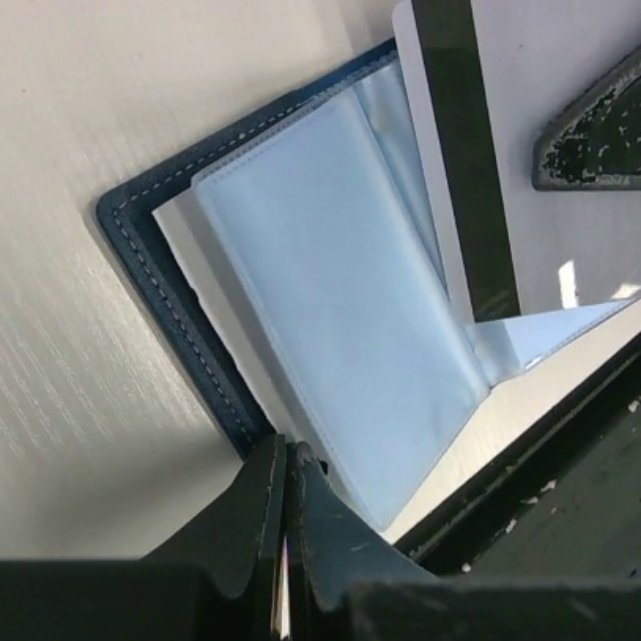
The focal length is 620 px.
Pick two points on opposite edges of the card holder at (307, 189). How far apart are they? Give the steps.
Real size ≈ 10.3 cm
Edges: (219, 135), (465, 422)
Apparent size = √((465 − 219)² + (422 − 135)²) = 378 px
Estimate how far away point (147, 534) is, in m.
0.141
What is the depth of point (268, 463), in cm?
12.5
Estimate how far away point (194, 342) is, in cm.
14.0
